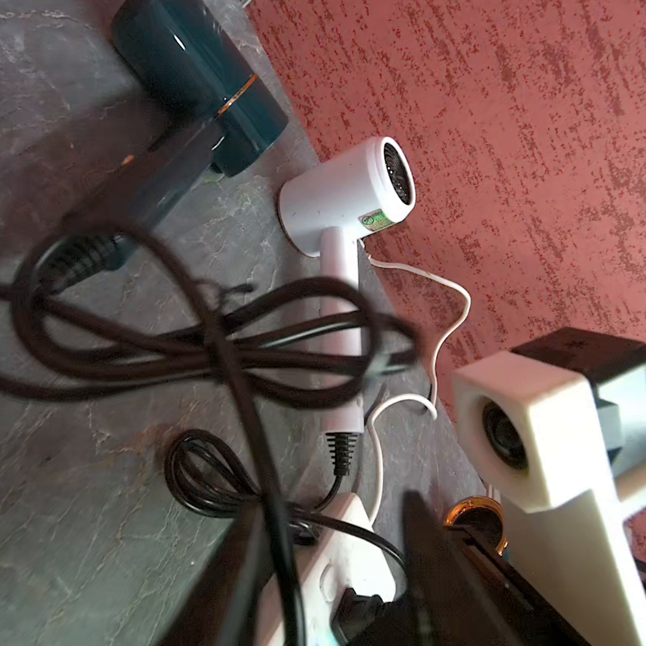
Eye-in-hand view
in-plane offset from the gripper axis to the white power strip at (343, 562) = 0.01 metres to the right; 0.18 metres down.
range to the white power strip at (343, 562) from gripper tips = 0.21 metres.
